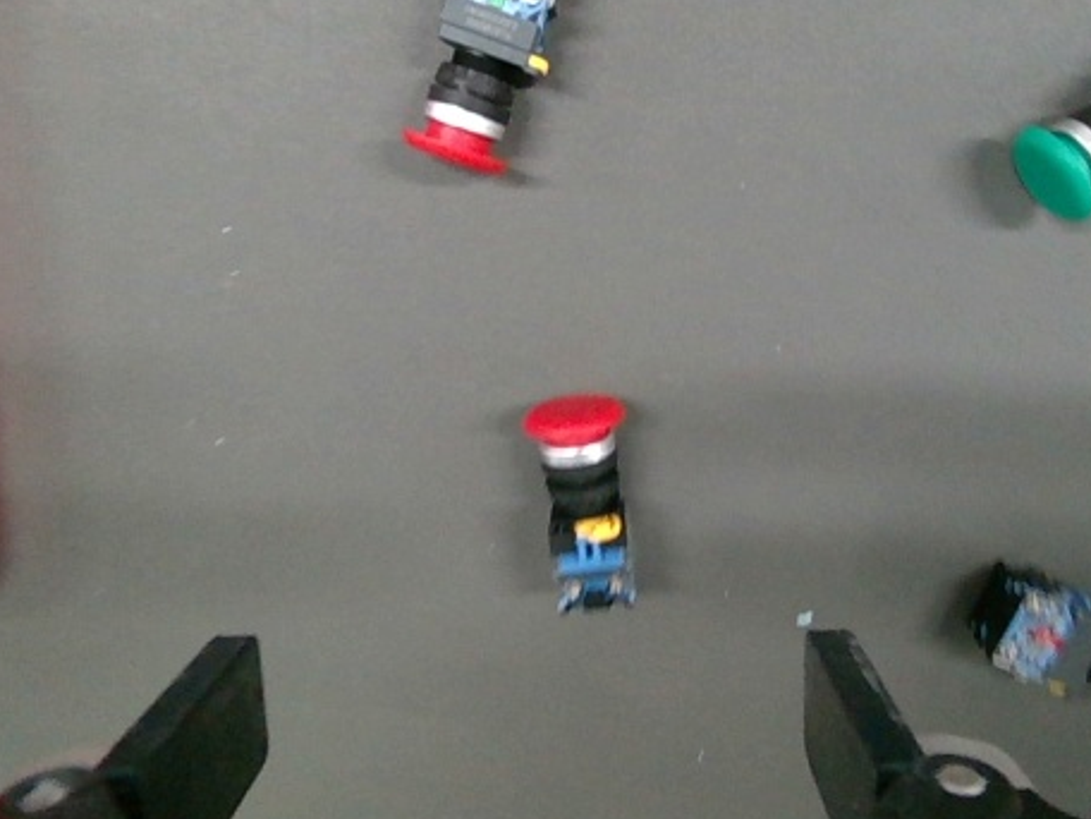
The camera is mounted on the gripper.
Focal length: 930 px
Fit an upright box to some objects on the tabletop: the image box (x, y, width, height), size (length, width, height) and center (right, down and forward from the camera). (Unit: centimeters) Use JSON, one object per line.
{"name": "red plastic object", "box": [522, 393, 105, 55], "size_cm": [3.6, 1.0, 3.2], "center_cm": [1.1, 0.3, 35.7]}

